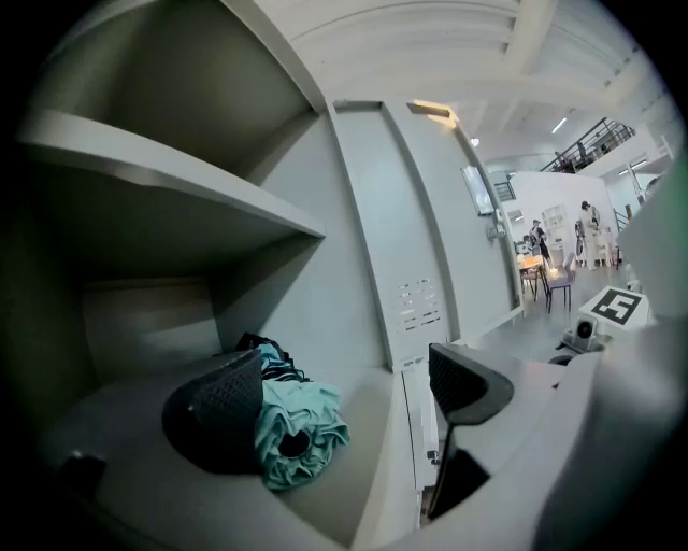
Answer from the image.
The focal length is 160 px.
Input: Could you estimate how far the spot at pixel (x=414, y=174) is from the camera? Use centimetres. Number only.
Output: 20.7
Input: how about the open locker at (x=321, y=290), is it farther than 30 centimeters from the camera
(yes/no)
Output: no
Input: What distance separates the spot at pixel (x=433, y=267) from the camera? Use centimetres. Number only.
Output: 20.4
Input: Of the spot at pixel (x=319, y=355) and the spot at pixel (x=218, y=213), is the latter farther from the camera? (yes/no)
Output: no
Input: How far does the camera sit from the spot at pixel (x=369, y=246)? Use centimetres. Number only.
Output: 19.9
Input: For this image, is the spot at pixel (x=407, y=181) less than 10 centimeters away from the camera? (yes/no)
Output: no
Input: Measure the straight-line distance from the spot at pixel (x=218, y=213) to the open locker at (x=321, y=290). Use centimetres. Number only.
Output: 15.1
